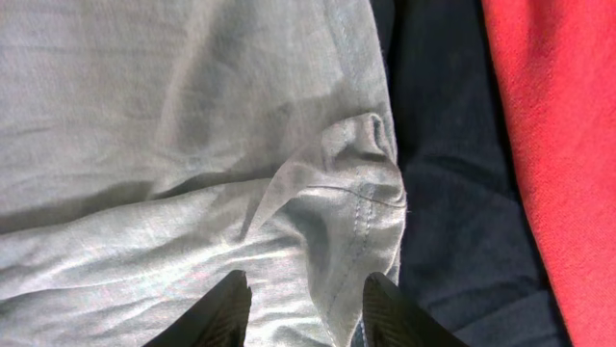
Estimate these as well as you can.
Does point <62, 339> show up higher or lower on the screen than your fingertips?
lower
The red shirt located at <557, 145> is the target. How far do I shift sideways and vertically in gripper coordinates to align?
8.8 centimeters right, 3.5 centimeters up
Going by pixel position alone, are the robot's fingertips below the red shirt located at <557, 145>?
yes
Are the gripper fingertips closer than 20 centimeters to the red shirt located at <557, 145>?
yes
